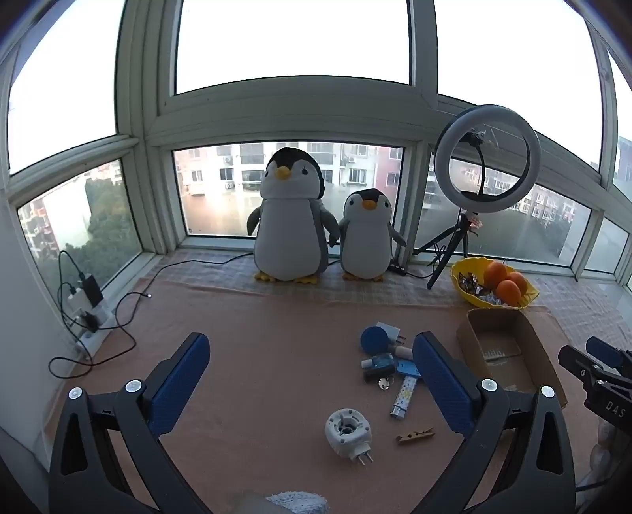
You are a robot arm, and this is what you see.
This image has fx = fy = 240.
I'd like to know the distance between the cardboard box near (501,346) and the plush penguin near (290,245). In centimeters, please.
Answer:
about 51.7 centimeters
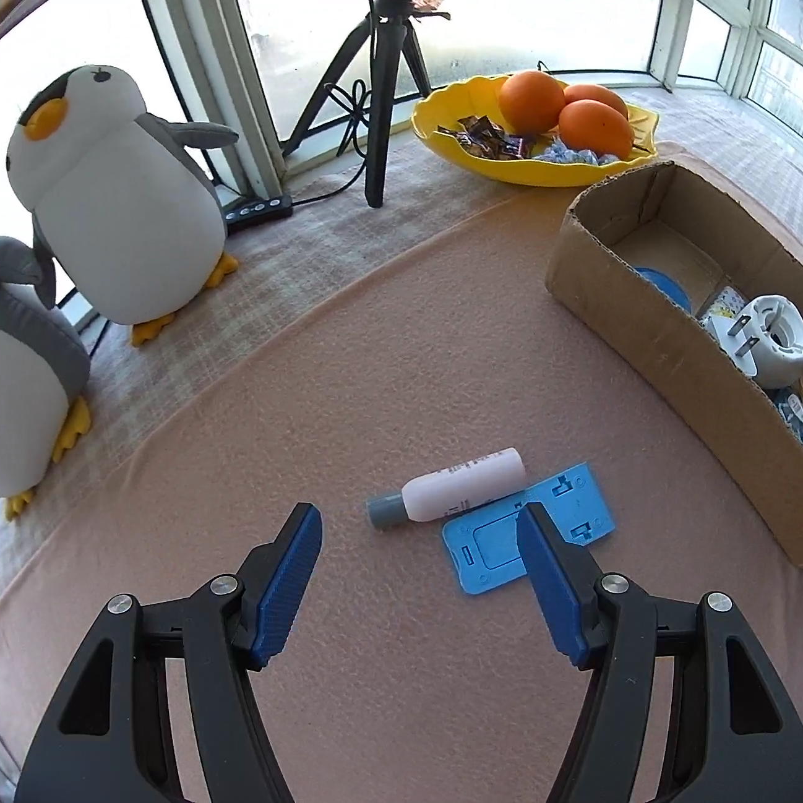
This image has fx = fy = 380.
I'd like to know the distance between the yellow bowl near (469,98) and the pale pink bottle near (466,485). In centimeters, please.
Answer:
about 38.6 centimeters
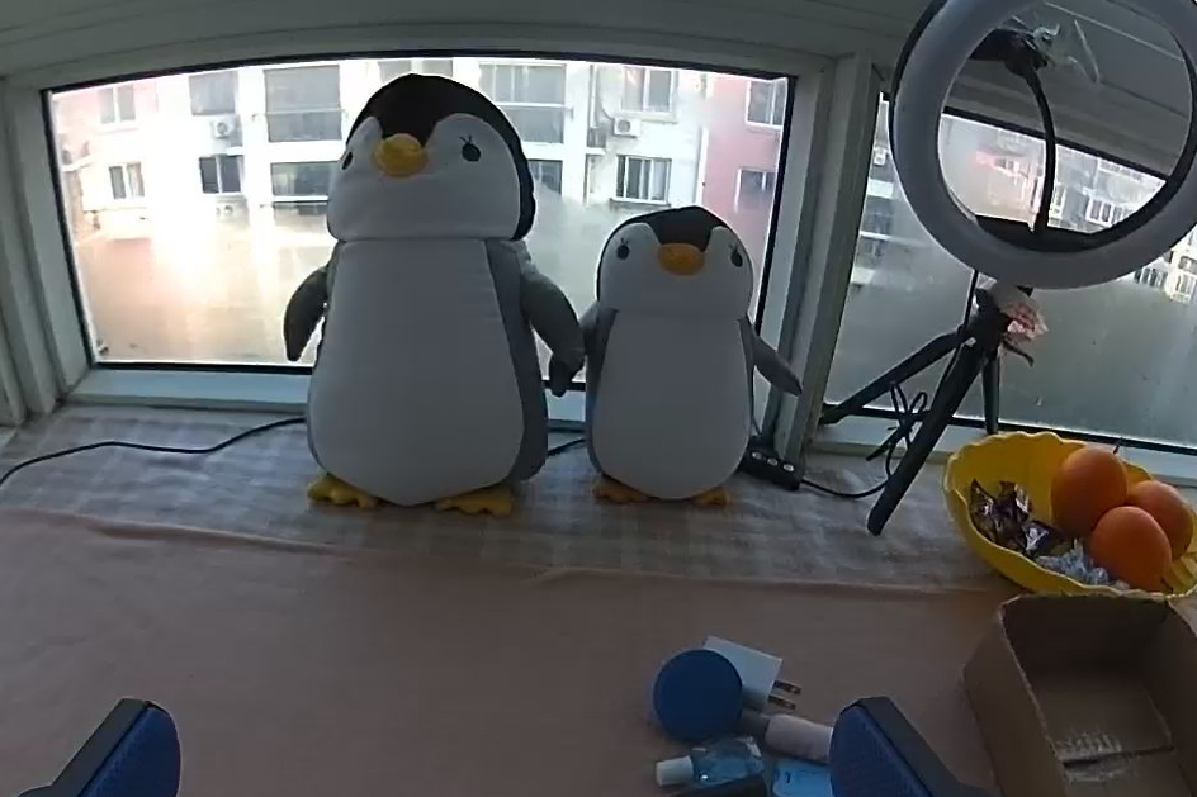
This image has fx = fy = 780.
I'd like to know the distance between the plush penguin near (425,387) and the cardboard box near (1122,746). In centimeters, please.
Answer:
about 52.7 centimeters
